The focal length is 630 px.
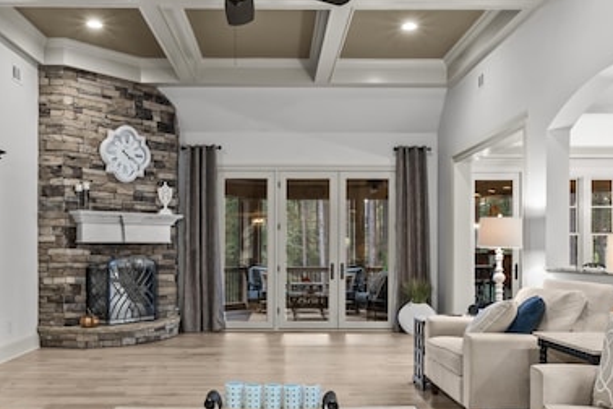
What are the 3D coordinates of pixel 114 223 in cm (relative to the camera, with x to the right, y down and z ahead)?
(-225, 22, 728)

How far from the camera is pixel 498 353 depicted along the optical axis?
160 inches

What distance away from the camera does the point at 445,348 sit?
454 cm

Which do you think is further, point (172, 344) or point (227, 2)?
point (172, 344)

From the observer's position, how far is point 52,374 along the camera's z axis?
549 cm

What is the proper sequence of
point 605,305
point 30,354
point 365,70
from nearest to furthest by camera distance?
point 605,305
point 30,354
point 365,70

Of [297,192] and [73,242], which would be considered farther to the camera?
[297,192]

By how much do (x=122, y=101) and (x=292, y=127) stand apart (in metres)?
2.34

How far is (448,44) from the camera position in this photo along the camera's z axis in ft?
23.7

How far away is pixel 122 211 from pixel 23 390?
115 inches

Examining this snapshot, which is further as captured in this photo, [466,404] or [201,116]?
[201,116]

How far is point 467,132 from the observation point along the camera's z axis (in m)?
7.31

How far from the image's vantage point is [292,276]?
29.0 feet

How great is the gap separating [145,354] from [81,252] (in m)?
1.45

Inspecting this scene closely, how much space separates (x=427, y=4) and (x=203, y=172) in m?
4.15

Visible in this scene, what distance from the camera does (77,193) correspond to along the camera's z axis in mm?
7135

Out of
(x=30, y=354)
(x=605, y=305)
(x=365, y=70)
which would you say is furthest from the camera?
(x=365, y=70)

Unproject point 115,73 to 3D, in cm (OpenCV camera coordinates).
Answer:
(-225, -153, 747)

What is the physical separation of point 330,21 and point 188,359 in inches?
140

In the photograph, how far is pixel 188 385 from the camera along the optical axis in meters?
5.15

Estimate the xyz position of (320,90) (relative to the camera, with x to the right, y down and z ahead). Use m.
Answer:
(0.17, -1.46, 8.23)

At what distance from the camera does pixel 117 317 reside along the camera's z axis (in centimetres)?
727

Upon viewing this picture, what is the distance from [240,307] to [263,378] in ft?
11.3
